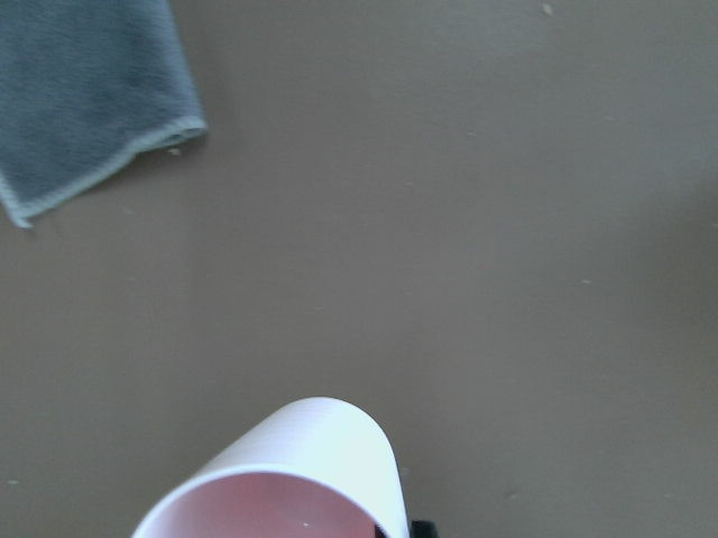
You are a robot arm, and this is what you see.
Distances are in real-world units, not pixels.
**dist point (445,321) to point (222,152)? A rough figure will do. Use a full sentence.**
distance from point (445,321) to point (222,152) is roughly 0.13 m

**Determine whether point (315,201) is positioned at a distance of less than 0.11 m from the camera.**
nope

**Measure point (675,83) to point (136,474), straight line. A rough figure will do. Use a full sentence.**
Point (675,83) and point (136,474) are 0.31 m apart.

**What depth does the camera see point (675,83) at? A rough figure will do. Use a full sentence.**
The estimated depth of point (675,83) from the camera is 0.22 m.

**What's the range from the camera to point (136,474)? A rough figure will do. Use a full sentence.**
Point (136,474) appears at a camera distance of 0.25 m.

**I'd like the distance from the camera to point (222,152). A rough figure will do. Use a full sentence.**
In this image, the depth of point (222,152) is roughly 0.24 m.

